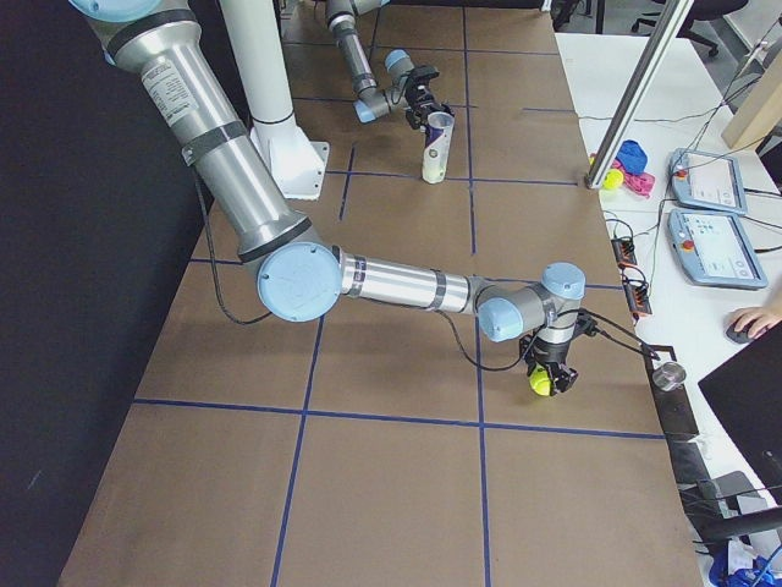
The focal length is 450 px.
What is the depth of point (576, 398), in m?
1.041
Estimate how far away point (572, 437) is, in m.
0.993
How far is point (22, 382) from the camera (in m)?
0.819
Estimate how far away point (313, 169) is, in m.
1.437
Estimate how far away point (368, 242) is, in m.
1.310
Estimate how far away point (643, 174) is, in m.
1.615
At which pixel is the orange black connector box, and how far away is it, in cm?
(623, 247), 138.3 cm
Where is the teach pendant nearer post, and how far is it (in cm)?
(714, 182), 184.6 cm
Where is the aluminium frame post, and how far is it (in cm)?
(666, 27), 103.0 cm
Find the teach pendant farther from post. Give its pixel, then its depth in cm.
(714, 250), 142.0 cm
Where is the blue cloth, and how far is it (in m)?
(631, 154), 1.683 m
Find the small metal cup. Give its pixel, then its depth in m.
(666, 376), 1.086 m
